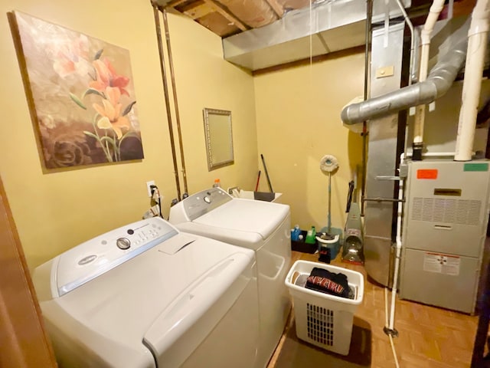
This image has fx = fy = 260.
- Using depth, how far is the washer lid at column 246, row 216 from the copper pipe at column 175, row 98?
a: 0.89 m
b: 0.23 m
c: 1.74 m
d: 0.45 m
- a
- Of the white laundry basket and the copper pipe at column 175, row 98, is the latter farther from the camera?
a: No
b: Yes
- b
- How much is the distance from the white pvc pipe at column 397, row 254 to the white laundry basket at column 324, row 308?
a: 0.47 m
b: 0.70 m
c: 1.04 m
- b
- the depth at the white pvc pipe at column 397, row 254?
a: 0.98 m
b: 1.67 m
- b
- At what distance from the camera does the washer lid at column 246, row 216 appear?
a: 2.58 m
b: 1.38 m
- b
- Who is nearer to the camera, the spot at column 103, row 64 or the silver ductwork pipe at column 411, row 91?
a: the spot at column 103, row 64
b: the silver ductwork pipe at column 411, row 91
- a
- Camera-wise, the spot at column 133, row 27 or the spot at column 371, row 297, which is closer?
a: the spot at column 133, row 27
b: the spot at column 371, row 297
- a
